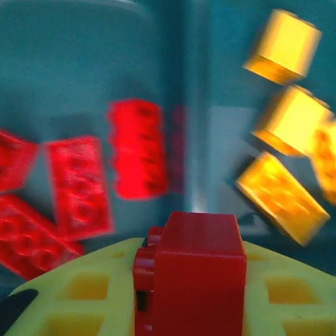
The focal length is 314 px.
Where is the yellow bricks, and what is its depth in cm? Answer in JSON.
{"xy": [292, 119], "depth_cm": 22.3}
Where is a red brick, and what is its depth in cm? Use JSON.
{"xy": [196, 256], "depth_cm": 5.9}
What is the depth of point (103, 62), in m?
0.231
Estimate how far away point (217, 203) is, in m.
0.239
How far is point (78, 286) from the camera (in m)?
0.063
